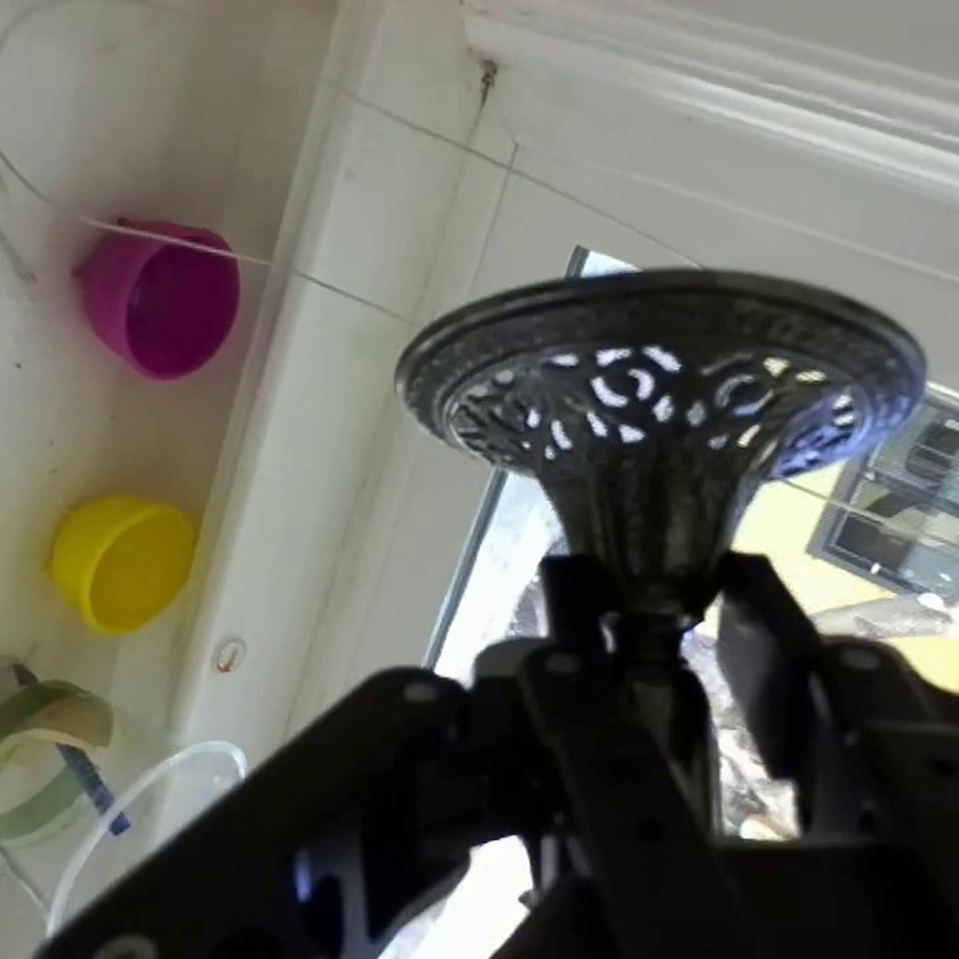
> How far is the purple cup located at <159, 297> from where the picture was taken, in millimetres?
I'd estimate 391 mm.
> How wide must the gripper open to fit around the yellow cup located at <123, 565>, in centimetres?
About 5.9 cm.
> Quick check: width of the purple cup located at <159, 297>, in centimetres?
Just about 6.3 cm.
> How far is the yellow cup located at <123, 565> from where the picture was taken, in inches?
16.7 in from the camera.
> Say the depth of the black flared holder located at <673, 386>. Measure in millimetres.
Estimated at 149 mm.
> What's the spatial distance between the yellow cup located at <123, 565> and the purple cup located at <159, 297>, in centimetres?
Close to 11.8 cm.
